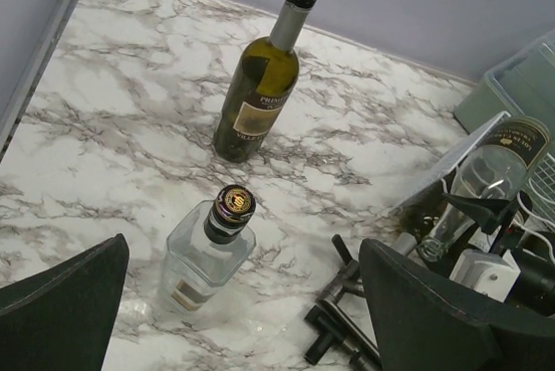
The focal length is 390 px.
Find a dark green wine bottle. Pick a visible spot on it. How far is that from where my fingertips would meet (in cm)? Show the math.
Where the fingertips would meet: at (243, 247), depth ≈ 14.9 cm
Dark green wine bottle: at (265, 75), depth ≈ 45.6 cm
Ahead = object depth − fingertip depth = 45.6 − 14.9 = 30.7 cm
Right of the fingertips ≈ 1.2 cm
Down from the fingertips ≈ -15.9 cm
Distance = √(ahead² + right² + down²) = √(30.7² + 1.2² + (-15.9)²) = 34.6 cm
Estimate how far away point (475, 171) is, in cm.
53.1
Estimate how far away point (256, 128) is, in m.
0.53
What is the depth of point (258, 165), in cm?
62.7
